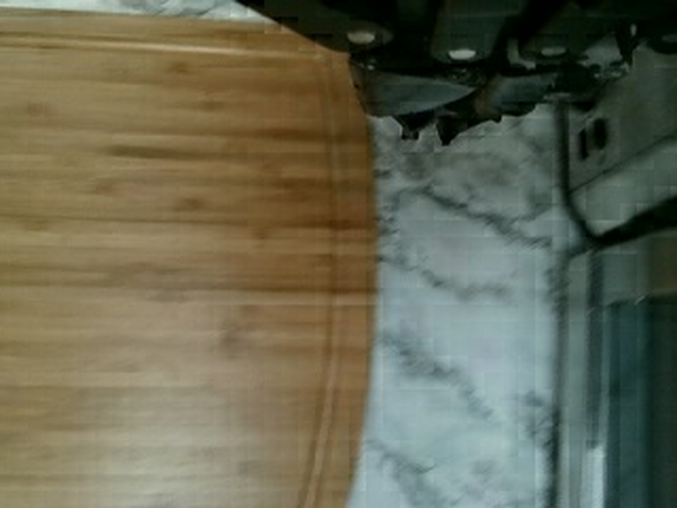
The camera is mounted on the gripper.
**Question:** What is the depth value of the spot at pixel (x=477, y=445)?
**Answer:** I'd say 0.377 meters.

**Question:** Depth-wise, which is further back, the spot at pixel (x=187, y=464) or the spot at pixel (x=553, y=295)?
**Answer:** The spot at pixel (x=553, y=295) is further away.

**Question:** Please determine how far apart the spot at pixel (x=352, y=85) and the spot at pixel (x=534, y=388) are.
**Answer:** I'd say 0.207 meters.

**Question:** Straight-line distance, the spot at pixel (x=477, y=445) to the spot at pixel (x=187, y=464)?
**Answer:** Around 0.162 meters.

**Question:** Can you measure the spot at pixel (x=553, y=295) to the spot at pixel (x=498, y=456)?
**Answer:** About 0.101 meters, straight-line.

**Question:** Tell me the distance from the camera to the spot at pixel (x=123, y=32).
**Answer:** It's 0.374 meters away.

**Question:** Distance of the spot at pixel (x=534, y=388) from camera < 0.8 meters? (yes/no)
**Answer:** yes

